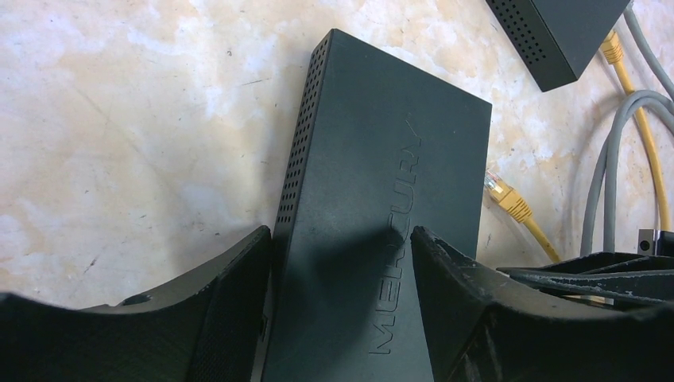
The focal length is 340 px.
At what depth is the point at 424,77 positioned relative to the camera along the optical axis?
165 millimetres

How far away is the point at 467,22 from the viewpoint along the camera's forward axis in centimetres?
22.2

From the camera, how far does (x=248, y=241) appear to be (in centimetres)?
12.4

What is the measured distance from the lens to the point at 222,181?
0.147 metres

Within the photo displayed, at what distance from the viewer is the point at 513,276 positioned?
182 mm

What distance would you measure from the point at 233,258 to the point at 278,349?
4.6 cm

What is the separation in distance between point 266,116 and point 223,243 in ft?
0.196

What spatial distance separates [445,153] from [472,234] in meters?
0.043

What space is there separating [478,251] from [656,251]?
99 mm

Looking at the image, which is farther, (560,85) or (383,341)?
(560,85)

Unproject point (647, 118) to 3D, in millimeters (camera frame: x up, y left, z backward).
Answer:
(68, -286, -319)

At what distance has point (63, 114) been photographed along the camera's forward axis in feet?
0.409

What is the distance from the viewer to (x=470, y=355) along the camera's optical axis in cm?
8.2

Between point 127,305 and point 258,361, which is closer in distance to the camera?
point 127,305

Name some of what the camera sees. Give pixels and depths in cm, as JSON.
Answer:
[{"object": "switch", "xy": [381, 183], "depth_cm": 15.1}]

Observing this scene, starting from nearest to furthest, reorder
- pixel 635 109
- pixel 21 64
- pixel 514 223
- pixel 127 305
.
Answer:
pixel 127 305 < pixel 21 64 < pixel 514 223 < pixel 635 109

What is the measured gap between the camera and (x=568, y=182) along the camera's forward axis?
0.256 metres

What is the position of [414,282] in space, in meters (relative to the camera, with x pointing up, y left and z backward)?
(-0.041, -0.032, -0.155)
